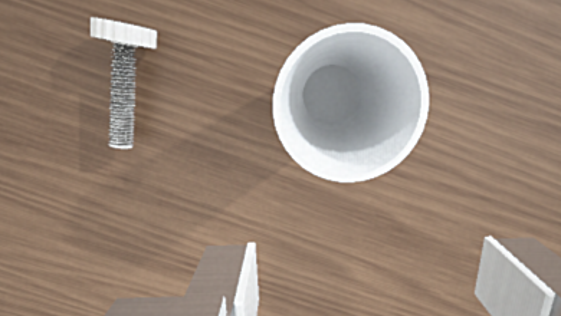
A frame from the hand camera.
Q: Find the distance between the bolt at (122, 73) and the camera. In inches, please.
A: Roughly 10 inches.
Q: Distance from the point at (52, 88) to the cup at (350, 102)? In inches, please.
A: Roughly 9 inches.
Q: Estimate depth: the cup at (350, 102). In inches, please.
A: Roughly 10 inches.
